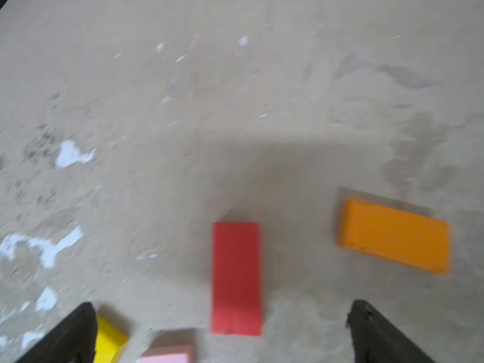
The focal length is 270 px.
[request] Which one is the hand closer to, the red brick @ [237, 259] or the orange brick @ [396, 235]? Tell me briefly.
[reply] Closest is the red brick.
